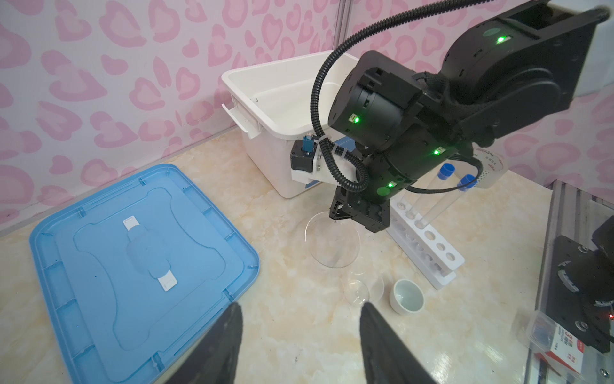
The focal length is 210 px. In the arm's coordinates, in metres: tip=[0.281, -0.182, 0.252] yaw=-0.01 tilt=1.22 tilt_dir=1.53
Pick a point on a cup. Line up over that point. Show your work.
Cup: at (406, 292)
Where the gripper would land: (285, 375)
Offset right in the picture ≈ 0.183 m
Offset up in the picture ≈ 0.089 m
Picture right, in the arm's axes = (cos(yaw), sin(yaw)) = (cos(-0.01), sin(-0.01)) = (1.000, -0.010)
Picture up, in the arm's axes = (-sin(yaw), cos(yaw)) = (0.010, 1.000)
Move = offset right × picture right + offset up × picture up = 0.183 × (1.000, -0.010) + 0.089 × (0.010, 1.000) = (0.184, 0.087) m
Target = tip + move = (0.281, -0.182) + (0.184, 0.087) = (0.465, -0.095) m
Length of the move = √(0.184² + 0.087²) = 0.204 m
Lined up to begin with (within 0.02 m)? 0.204 ≥ 0.02, so no
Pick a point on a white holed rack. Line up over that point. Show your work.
White holed rack: at (433, 255)
Where the gripper would land: (285, 375)
Offset right in the picture ≈ 0.235 m
Offset up in the picture ≈ 0.135 m
Picture right, in the arm's axes = (cos(yaw), sin(yaw)) = (cos(-0.01), sin(-0.01)) = (1.000, -0.010)
Picture up, in the arm's axes = (-sin(yaw), cos(yaw)) = (0.010, 1.000)
Move = offset right × picture right + offset up × picture up = 0.235 × (1.000, -0.010) + 0.135 × (0.010, 1.000) = (0.236, 0.133) m
Target = tip + move = (0.281, -0.182) + (0.236, 0.133) = (0.517, -0.049) m
Length of the move = √(0.236² + 0.133²) = 0.271 m
Lined up to begin with (within 0.02 m)? 0.271 ≥ 0.02, so no
